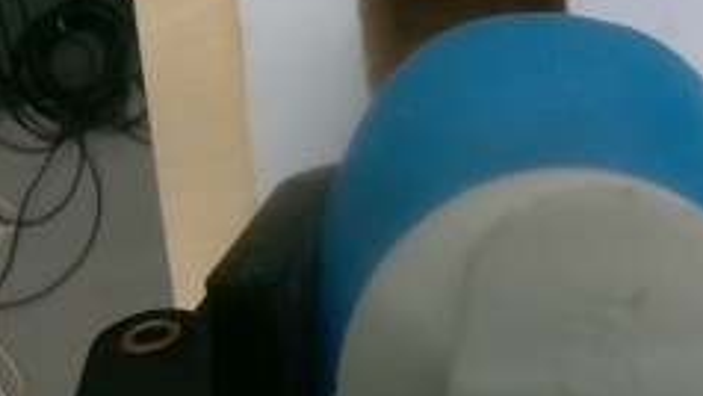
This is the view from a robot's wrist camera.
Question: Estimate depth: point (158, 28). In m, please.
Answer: 0.535 m

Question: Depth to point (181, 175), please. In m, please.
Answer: 0.535 m

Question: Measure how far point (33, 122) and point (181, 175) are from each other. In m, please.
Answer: 0.924 m

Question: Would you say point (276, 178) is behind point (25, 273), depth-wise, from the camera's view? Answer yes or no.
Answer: No

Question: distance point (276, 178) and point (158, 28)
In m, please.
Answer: 0.158 m

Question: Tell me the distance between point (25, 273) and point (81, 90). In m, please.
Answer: 0.372 m

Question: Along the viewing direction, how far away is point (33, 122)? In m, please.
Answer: 1.324 m

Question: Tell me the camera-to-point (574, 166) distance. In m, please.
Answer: 0.064 m

